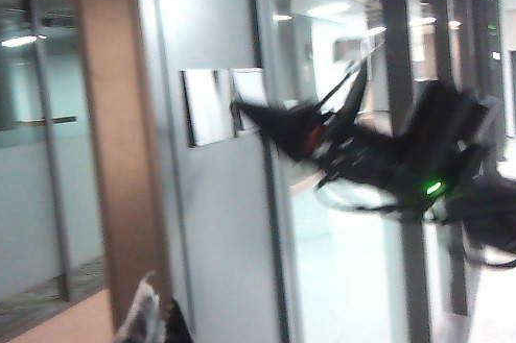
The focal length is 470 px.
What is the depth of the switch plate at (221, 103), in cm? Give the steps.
Actual size: about 9.5 cm
Edges: (204, 69), (215, 141)
Size in the image = sqrt((215 - 204)^2 + (141 - 69)^2) = 73 px
Depth = focal length * actual size / size in the image = 470 * 9.5 / 73 = 61.2 cm
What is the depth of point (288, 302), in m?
0.750
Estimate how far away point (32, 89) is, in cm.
335.5
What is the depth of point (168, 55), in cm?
55.4
